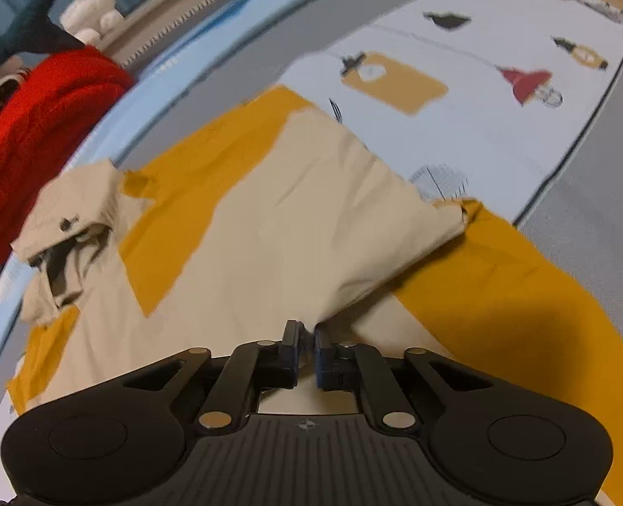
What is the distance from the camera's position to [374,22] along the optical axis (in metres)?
0.35

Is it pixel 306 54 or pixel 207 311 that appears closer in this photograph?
pixel 207 311

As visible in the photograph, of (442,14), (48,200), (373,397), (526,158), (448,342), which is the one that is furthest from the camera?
(48,200)

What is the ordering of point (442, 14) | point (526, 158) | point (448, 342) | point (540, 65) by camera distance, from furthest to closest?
point (442, 14)
point (540, 65)
point (526, 158)
point (448, 342)

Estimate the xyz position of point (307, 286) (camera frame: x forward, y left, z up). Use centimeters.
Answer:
(17.1, 0.2, -1.8)

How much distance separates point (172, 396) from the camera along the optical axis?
0.206 ft

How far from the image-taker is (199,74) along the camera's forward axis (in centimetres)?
44.8

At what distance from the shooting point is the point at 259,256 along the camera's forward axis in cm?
20.5

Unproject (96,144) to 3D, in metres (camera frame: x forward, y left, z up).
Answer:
(0.457, 0.401, 0.204)

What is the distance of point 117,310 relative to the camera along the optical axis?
0.25m

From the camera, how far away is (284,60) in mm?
373

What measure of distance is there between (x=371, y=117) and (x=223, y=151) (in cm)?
14.2

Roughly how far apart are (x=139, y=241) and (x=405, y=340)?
0.24 meters

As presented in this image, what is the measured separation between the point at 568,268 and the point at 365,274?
140 mm

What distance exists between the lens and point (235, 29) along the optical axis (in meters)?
0.48

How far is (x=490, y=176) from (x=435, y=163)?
44 millimetres

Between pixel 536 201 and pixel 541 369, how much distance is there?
0.12 meters

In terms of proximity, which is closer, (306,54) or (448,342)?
(448,342)

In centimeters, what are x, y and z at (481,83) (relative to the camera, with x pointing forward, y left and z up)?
(23.7, -16.5, 16.5)

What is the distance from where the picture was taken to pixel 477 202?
0.18 metres

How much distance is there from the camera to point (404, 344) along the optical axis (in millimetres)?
167

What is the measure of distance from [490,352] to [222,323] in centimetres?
17.0
